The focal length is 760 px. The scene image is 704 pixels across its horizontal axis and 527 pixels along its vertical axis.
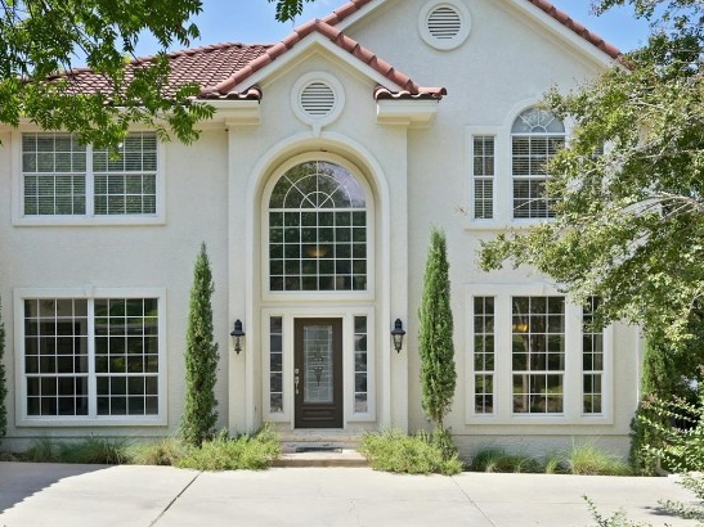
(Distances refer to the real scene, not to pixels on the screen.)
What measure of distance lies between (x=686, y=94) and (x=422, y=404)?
6.81m

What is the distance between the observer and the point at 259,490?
34.2ft

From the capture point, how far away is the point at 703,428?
7128 mm

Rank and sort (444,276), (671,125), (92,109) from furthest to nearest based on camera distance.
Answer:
(444,276) → (671,125) → (92,109)

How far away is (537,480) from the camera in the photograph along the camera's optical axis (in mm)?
11801

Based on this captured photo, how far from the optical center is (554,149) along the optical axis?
47.4 feet

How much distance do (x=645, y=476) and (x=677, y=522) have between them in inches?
161

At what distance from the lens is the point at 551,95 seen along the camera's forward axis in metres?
10.2

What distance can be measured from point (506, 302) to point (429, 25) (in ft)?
17.8

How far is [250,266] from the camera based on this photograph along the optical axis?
1373 centimetres

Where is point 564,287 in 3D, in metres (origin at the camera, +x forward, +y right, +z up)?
(13.46, 3.69, -0.45)

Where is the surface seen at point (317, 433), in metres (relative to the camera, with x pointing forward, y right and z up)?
(13.98, -0.66, -3.21)

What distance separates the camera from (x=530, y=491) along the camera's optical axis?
1077 centimetres

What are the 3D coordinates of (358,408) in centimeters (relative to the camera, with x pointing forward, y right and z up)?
(1421, 11, -276)

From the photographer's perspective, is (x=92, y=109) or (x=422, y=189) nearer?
(x=92, y=109)

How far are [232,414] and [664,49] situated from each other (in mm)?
8835

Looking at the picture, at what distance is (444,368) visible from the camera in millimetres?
13242

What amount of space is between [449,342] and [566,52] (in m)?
5.89

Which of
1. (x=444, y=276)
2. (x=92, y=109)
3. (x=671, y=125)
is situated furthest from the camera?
(x=444, y=276)

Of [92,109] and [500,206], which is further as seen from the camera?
[500,206]

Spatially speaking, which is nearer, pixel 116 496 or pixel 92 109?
pixel 92 109

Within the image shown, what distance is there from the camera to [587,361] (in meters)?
14.1

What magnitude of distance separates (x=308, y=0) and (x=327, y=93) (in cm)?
827
